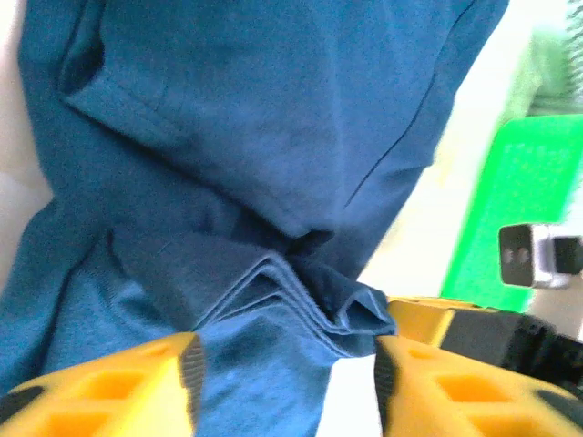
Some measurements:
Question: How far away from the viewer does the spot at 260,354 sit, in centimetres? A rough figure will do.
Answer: 16 centimetres.

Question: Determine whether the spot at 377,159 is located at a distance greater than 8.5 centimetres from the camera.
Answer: Yes.

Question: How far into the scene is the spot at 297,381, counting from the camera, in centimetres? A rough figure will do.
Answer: 19 centimetres.

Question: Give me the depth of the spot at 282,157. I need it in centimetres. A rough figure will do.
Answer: 14 centimetres.

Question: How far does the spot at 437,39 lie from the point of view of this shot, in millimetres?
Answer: 210 millimetres.

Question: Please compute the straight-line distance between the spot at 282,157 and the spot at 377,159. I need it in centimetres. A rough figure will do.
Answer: 8 centimetres.

